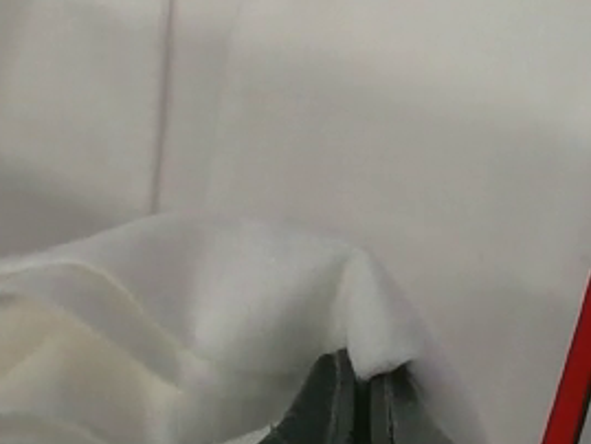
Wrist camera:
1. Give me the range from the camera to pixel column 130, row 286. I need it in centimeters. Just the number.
16
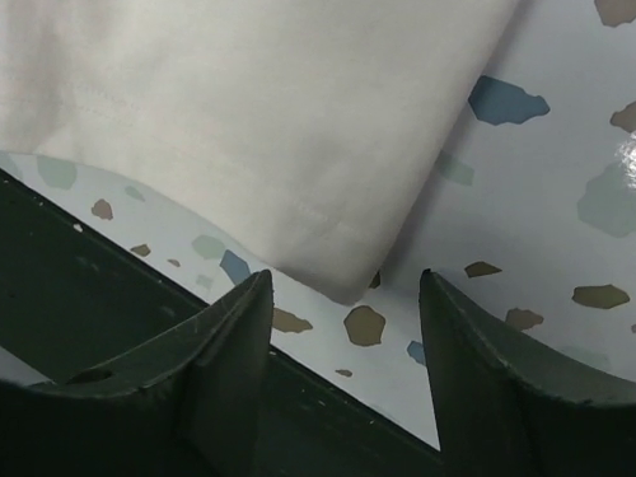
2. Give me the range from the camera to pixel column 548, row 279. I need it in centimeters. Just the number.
14
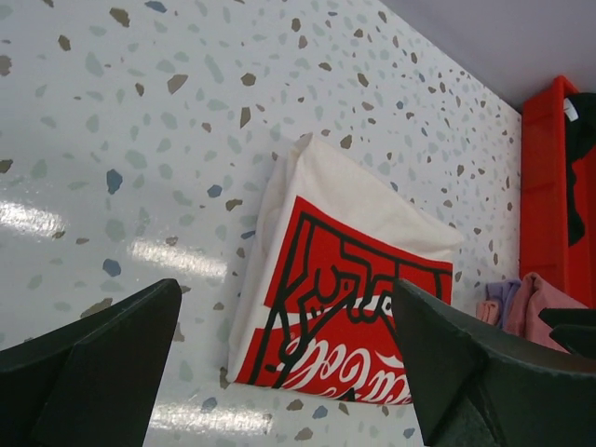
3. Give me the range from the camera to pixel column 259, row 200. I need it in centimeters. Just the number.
38
